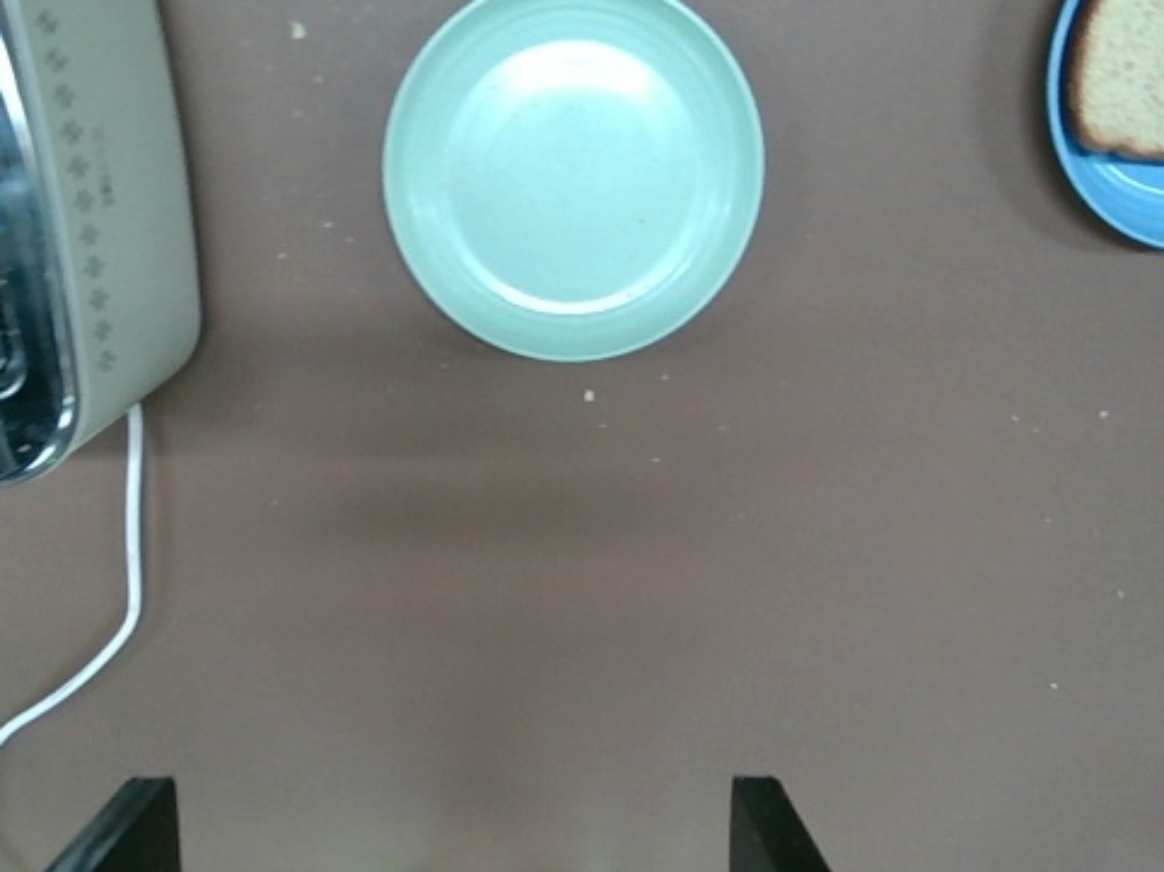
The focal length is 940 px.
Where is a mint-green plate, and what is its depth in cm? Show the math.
Location: (575, 153)
Endpoints: (385, 165), (764, 165)
Size in the image = 764 − 385 = 379 px
Physical size ≈ 20.0 cm
Depth = focal length × physical size ÷ size in the image = 940 × 20.0 ÷ 379 = 49.6 cm
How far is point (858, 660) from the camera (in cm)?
61.9
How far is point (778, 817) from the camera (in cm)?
13.2
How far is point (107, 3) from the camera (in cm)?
40.8
